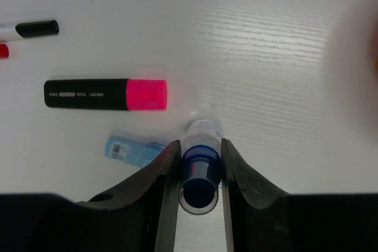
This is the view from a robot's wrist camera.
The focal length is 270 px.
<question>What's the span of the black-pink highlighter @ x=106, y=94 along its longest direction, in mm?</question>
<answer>About 106 mm.</answer>
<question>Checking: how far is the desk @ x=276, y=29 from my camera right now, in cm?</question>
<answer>Maybe 23.6 cm.</answer>
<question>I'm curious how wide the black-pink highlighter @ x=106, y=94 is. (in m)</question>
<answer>It measures about 0.026 m.</answer>
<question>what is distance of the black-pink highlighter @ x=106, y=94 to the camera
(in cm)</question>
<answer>Its depth is about 22.2 cm.</answer>
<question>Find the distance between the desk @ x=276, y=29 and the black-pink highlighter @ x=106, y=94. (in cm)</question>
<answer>15.9 cm or so.</answer>
